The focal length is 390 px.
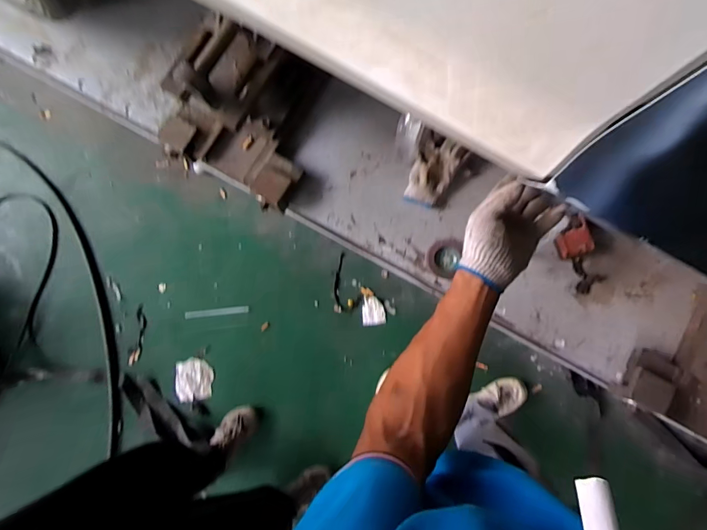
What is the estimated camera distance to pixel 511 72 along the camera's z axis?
339mm

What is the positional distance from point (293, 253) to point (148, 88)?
69.7 cm

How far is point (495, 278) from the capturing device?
0.477 meters

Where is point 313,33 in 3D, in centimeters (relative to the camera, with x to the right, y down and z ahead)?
(-4.4, -25.3, 42.9)

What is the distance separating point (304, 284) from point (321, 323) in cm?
15.9

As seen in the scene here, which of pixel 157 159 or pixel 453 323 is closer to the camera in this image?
pixel 453 323

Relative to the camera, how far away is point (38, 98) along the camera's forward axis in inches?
61.46

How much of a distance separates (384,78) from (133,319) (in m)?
1.459

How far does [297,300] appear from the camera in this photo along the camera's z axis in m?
1.466

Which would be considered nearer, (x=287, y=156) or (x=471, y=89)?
(x=471, y=89)

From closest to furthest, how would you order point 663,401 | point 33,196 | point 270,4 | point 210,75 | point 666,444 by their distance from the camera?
point 270,4
point 210,75
point 663,401
point 666,444
point 33,196

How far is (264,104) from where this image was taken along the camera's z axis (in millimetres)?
862

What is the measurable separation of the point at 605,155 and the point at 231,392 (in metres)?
1.446

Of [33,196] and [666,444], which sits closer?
[666,444]

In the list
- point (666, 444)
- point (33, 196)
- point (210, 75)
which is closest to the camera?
point (210, 75)

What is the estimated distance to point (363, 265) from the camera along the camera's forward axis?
1.438 m

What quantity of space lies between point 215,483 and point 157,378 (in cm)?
46.2

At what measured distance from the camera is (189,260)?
1522 mm

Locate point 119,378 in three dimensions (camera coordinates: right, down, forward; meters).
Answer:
(-0.924, 0.448, 1.547)

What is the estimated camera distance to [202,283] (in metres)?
1.499

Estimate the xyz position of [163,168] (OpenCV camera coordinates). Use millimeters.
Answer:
(-738, -375, 1519)

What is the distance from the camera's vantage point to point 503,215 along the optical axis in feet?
1.544
